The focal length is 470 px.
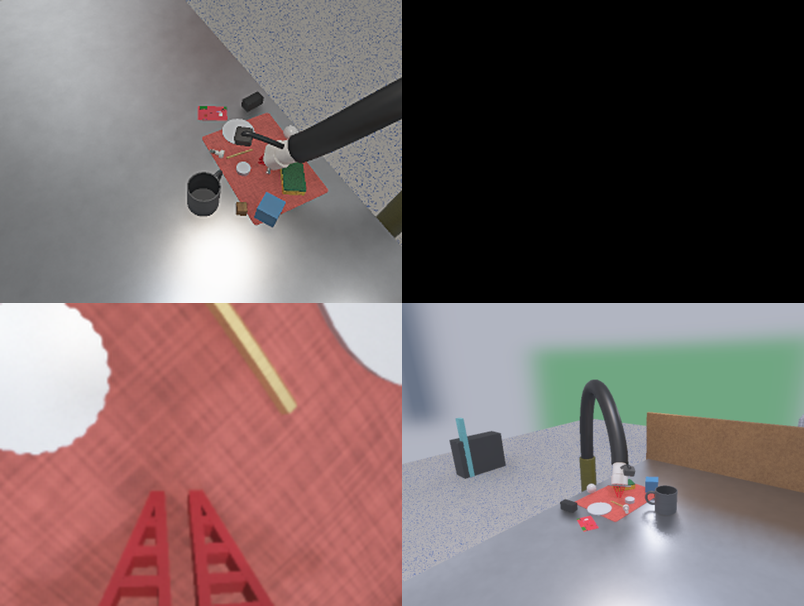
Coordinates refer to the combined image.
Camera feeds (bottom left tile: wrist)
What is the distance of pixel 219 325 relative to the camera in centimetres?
12.3

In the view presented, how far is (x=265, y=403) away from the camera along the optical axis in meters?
0.134

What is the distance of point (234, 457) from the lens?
0.444ft

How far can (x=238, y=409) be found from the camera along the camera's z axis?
0.132m

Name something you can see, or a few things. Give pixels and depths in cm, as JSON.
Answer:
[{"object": "cap", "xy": [31, 374], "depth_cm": 10.0}]

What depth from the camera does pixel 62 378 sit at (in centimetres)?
10.3

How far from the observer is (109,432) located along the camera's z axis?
0.123 meters
